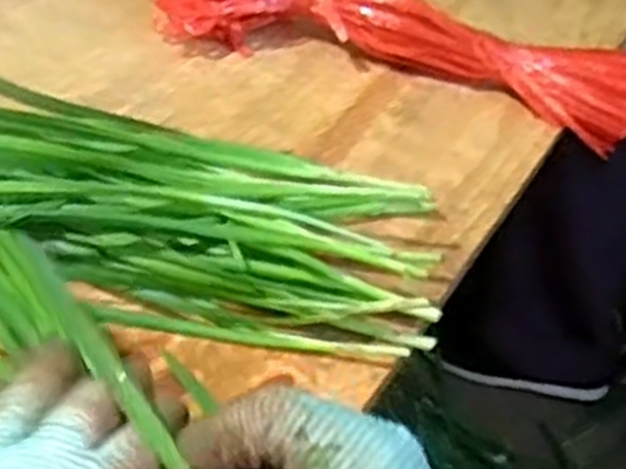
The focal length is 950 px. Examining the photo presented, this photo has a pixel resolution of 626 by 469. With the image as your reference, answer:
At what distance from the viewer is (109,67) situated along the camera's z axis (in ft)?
2.00

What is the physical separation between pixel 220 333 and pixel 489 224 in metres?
0.16

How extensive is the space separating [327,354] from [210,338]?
0.05 meters

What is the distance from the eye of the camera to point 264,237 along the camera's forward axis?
0.45 metres

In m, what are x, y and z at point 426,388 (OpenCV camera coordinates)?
(0.150, 0.205, 1.248)

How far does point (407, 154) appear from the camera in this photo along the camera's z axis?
0.56 m

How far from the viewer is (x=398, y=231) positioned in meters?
0.51

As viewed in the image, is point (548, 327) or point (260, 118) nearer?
point (260, 118)

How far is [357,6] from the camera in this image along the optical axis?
0.62 meters

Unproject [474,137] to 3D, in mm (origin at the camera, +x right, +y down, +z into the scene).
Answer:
(96, -57, 581)

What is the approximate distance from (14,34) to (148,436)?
396 mm

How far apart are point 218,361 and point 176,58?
0.27 meters

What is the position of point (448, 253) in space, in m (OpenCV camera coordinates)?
(0.070, 0.010, 0.498)

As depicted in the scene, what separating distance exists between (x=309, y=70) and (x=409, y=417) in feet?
2.23

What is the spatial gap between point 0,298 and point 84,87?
216mm

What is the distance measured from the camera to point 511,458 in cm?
117.0

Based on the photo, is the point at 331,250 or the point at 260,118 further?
the point at 260,118

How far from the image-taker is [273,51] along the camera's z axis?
25.11 inches

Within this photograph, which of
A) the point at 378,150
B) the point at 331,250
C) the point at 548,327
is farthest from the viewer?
the point at 548,327

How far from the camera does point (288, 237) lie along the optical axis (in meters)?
0.45

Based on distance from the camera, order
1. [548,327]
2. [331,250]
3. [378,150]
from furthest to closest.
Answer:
[548,327] → [378,150] → [331,250]

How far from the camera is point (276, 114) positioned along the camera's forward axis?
58.4cm
